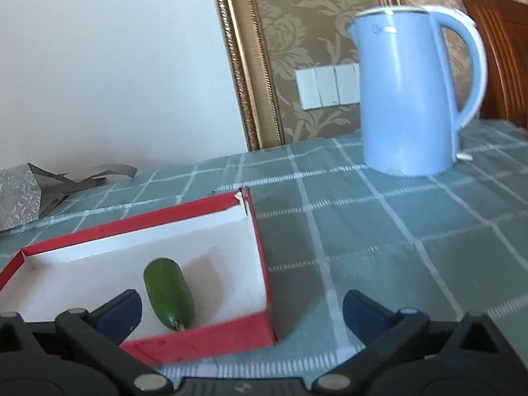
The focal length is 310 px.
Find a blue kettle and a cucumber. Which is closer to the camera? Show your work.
Blue kettle: at (411, 119), depth ≈ 35.7 cm
Cucumber: at (171, 298), depth ≈ 22.1 cm
Compare the depths: 22.1 < 35.7
Closer: cucumber
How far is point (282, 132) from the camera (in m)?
0.67
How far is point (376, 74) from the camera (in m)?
0.37
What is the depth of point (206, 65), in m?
0.70
